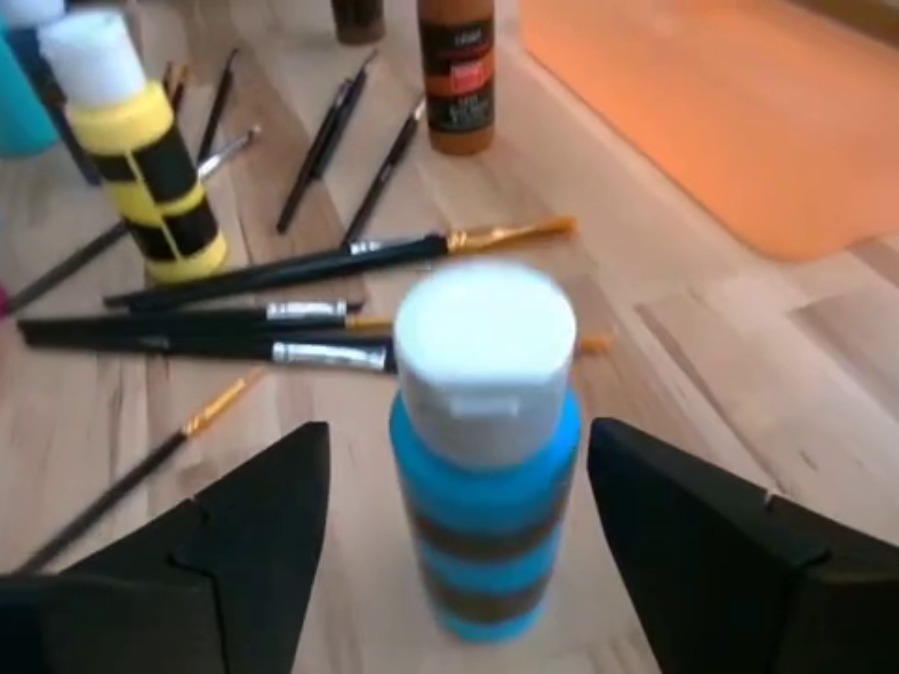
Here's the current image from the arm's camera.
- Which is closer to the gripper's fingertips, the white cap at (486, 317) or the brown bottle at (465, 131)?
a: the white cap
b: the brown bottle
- a: the white cap
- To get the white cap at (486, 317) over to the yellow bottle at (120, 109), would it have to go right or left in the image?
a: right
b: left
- b: left
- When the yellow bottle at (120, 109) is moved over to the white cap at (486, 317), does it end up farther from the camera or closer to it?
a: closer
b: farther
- a: closer
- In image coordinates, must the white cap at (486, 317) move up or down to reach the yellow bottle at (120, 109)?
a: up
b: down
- a: up
